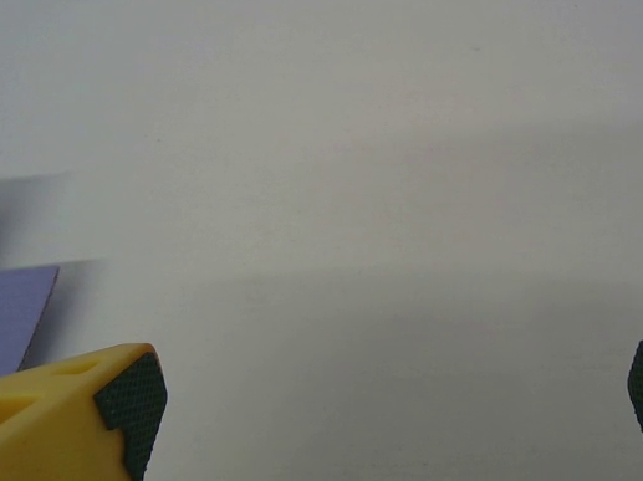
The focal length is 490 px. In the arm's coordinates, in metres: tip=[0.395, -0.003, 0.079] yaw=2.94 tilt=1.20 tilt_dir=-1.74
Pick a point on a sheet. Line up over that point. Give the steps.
Sheet: at (19, 313)
Where the gripper would land: (418, 451)
Gap right in the picture ≈ -0.144 m
Gap up in the picture ≈ 0.045 m
Picture right, in the arm's axes = (cos(yaw), sin(yaw)) = (cos(2.94), sin(2.94)) = (-0.980, 0.200)
Picture up, in the arm's axes = (-sin(yaw), cos(yaw)) = (-0.200, -0.980)
Move = gap right * picture right + gap up * picture up = -0.144 * (-0.980, 0.200) + 0.045 * (-0.200, -0.980) = (0.132, -0.073) m
Goal = tip + move = (0.395, -0.003) + (0.132, -0.073) = (0.527, -0.076) m
Distance to move = sqrt(0.132^2 + (-0.073)^2) = 0.151 m
Lined up already (within 0.02 m)? 0.151 >= 0.02, so no
